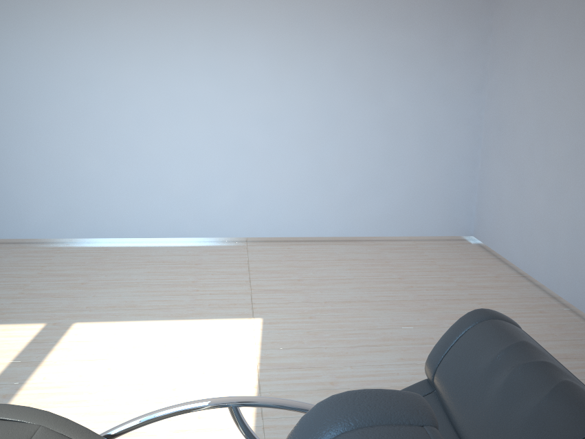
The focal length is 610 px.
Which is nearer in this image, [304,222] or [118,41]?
[118,41]

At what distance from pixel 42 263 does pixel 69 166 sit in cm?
97

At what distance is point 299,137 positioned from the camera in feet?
19.0

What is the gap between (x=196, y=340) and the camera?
3.78 meters

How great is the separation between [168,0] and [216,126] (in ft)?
3.83

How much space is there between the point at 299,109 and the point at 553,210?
7.96ft

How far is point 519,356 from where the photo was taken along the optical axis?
154cm

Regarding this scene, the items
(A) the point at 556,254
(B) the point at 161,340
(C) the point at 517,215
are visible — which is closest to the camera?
(B) the point at 161,340

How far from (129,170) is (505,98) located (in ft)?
11.5

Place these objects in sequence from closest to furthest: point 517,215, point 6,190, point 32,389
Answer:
point 32,389 → point 517,215 → point 6,190

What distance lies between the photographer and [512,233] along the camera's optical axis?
5308mm

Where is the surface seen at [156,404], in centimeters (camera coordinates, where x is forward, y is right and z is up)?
(306, -68, -92)

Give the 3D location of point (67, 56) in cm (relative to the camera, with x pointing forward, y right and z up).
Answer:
(542, -197, 143)

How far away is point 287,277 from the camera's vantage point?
4.95m

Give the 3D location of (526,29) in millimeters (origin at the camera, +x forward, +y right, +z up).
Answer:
(5043, 1961, 1595)

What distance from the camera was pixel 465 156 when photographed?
19.6 feet

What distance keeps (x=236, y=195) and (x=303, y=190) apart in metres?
0.65

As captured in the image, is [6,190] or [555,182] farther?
[6,190]

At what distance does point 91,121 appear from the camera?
5565 millimetres

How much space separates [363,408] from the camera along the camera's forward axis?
0.72m

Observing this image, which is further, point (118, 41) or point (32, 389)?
point (118, 41)

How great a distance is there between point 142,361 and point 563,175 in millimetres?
3236

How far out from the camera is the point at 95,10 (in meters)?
5.35
